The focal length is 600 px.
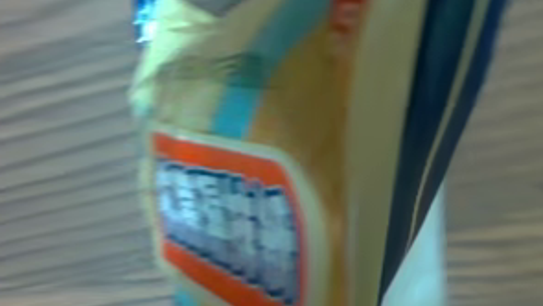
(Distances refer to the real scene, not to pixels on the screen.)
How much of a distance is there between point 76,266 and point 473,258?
17.8cm

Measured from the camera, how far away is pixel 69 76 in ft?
0.828

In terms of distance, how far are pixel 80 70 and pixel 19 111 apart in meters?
0.030

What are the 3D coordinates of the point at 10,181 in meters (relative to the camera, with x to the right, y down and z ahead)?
(-0.107, 0.012, 0.265)

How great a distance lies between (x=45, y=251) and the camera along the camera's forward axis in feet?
0.893

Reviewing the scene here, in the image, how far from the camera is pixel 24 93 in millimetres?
255

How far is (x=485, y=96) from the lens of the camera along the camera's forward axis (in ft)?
0.819

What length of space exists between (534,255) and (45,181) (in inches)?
8.66

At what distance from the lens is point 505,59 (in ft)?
0.804

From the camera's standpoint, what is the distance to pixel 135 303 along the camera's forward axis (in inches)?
10.95

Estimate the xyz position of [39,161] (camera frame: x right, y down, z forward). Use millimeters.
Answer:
(-94, 3, 262)

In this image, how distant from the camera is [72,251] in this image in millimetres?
272

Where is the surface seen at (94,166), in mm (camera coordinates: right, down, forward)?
(-72, 6, 262)

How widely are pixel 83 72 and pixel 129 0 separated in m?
0.035

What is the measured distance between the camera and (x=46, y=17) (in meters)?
0.247

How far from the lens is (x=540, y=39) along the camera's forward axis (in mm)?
242
